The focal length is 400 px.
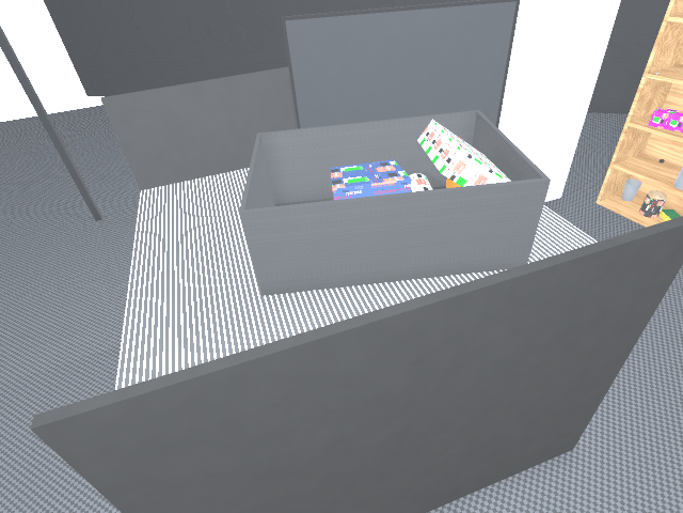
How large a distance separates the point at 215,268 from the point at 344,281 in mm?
336

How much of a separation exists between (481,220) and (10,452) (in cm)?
174.0

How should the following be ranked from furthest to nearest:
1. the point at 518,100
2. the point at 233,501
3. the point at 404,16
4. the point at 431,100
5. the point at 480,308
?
the point at 518,100, the point at 431,100, the point at 404,16, the point at 233,501, the point at 480,308

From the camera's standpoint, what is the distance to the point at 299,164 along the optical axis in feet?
3.706

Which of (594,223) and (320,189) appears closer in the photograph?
(320,189)

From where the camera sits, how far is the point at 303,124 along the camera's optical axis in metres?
1.247

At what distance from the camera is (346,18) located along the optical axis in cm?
106.4

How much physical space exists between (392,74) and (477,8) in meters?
0.264

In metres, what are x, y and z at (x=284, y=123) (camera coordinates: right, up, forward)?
(-0.203, 0.473, 1.430)

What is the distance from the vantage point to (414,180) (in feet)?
3.626

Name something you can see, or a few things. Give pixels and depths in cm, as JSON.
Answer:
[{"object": "box", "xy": [369, 180], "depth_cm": 83.8}, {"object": "monitor", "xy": [400, 61], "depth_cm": 112.5}]

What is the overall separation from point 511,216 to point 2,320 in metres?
2.316

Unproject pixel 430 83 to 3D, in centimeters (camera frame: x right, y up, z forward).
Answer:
(25.7, 49.8, 116.0)

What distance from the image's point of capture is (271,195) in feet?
3.771

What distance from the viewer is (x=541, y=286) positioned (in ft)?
2.229

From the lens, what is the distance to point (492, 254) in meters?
0.876

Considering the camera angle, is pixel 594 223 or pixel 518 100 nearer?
pixel 518 100

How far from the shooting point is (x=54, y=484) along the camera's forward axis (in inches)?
51.62
